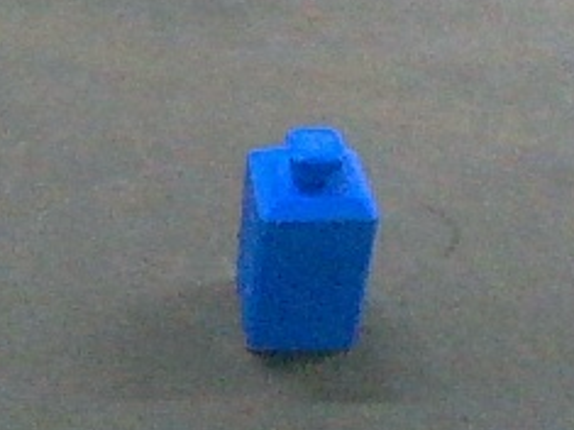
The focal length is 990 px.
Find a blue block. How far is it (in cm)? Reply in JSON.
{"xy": [308, 211], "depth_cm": 36.7}
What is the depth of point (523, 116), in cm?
57.5
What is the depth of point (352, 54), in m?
0.637
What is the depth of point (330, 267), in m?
0.379
